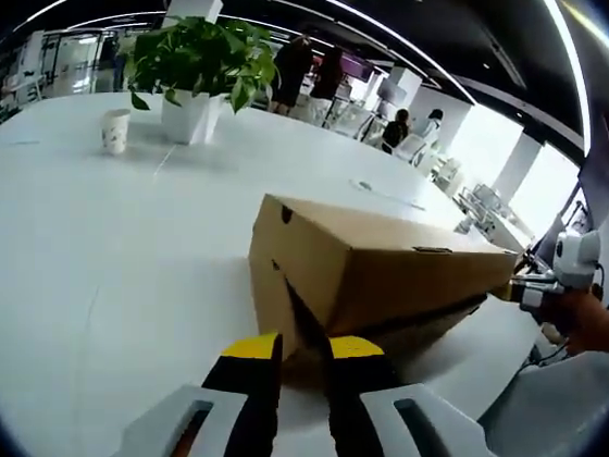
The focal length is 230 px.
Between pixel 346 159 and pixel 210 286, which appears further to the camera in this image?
pixel 346 159

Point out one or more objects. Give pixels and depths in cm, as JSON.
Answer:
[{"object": "white table", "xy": [111, 246], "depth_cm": 19.9}]

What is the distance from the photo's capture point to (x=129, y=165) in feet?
1.05

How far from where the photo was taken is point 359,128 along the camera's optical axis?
2.64 metres

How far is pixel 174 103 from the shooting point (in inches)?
13.43

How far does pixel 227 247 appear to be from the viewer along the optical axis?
0.905 ft

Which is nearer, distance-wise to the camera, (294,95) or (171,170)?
(171,170)

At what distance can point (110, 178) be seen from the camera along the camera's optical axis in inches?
10.88

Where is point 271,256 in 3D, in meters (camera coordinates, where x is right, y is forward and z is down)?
(-0.027, 0.184, 0.022)

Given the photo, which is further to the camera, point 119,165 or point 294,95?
point 294,95

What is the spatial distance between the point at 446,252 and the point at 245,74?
500 mm

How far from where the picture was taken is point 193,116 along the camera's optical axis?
40.3cm

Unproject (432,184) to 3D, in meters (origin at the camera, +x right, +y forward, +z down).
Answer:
(0.703, 1.108, -0.245)

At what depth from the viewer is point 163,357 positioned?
0.483 feet

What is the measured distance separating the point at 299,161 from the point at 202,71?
336mm

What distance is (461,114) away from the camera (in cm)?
428.2

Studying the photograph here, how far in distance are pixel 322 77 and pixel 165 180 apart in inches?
110.41

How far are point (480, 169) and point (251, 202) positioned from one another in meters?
5.50
